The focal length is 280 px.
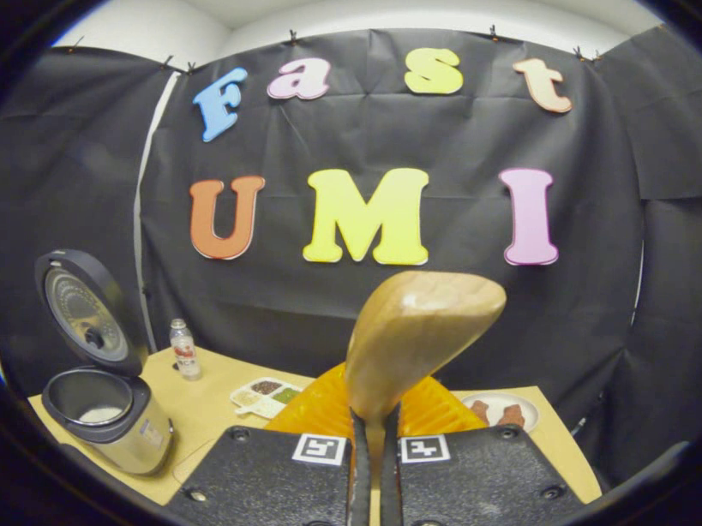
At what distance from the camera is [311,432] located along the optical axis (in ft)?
0.265

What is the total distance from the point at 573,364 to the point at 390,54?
1.400 m

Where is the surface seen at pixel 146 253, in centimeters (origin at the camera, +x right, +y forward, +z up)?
(-84.5, 90.3, 3.5)

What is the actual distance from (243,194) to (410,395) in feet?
2.952

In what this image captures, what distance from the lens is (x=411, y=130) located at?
74.8cm

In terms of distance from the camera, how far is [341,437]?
0.071 m

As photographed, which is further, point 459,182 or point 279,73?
point 279,73

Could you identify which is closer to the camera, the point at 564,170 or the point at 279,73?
the point at 564,170

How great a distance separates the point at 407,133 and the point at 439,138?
0.100 metres

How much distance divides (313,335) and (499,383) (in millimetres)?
603

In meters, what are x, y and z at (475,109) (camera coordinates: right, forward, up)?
(0.391, 0.689, 0.560)

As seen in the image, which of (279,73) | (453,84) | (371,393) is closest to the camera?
(371,393)

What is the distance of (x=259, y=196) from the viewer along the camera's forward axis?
2.759 ft

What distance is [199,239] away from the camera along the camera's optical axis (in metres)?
0.880

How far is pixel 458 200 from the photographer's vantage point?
0.711 m

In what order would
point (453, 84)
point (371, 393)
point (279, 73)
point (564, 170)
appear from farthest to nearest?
point (279, 73) → point (453, 84) → point (564, 170) → point (371, 393)

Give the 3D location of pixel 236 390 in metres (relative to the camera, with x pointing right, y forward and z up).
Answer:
(-0.307, 0.610, -0.380)

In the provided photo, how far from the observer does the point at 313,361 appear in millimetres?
809

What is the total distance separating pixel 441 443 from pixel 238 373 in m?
0.798

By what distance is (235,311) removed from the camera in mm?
853

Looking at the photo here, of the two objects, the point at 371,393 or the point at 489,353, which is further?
the point at 489,353

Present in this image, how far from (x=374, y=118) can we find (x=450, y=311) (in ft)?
2.917

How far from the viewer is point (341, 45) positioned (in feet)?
2.545
